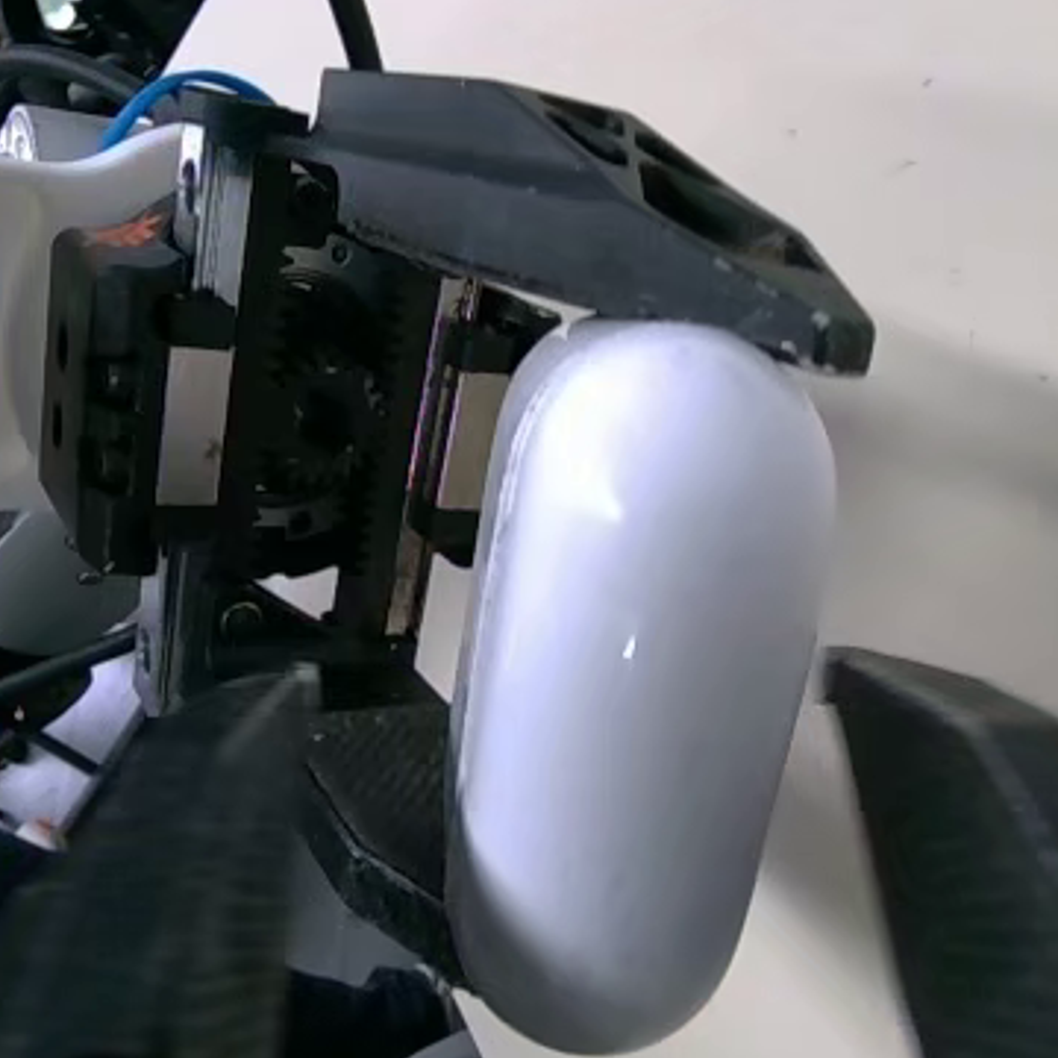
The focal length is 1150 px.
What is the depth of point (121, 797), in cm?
7.7
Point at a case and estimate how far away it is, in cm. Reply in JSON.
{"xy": [636, 665], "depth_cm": 7.5}
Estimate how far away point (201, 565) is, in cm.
14.1
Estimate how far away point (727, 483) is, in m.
0.074
